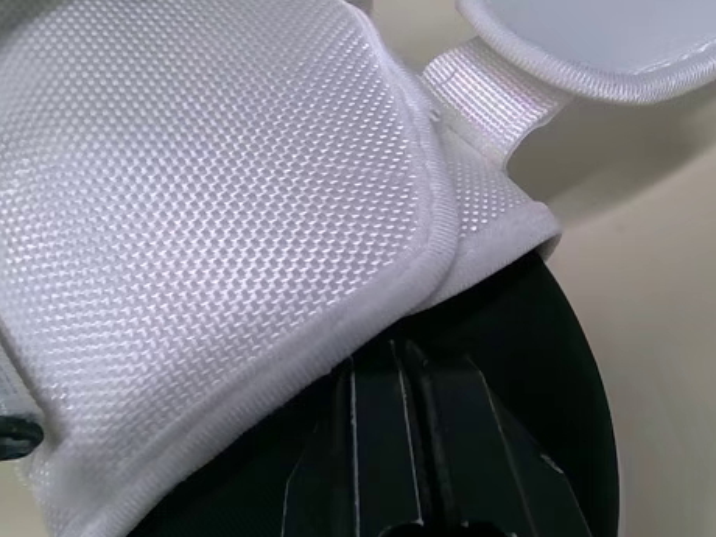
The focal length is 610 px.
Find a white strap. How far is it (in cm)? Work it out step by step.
Location: (495, 103)
Edge pixels: (441, 56), (531, 128)
Apparent size = √((531 − 441)² + (128 − 56)²) = 115 px
Actual size ≈ 2.1 cm
Distance = focal length × actual size ÷ apparent size = 610 × 2.1 ÷ 115 = 11.1 cm
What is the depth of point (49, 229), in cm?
9.0
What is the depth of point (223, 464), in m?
0.086
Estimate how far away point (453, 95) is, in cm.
11.2
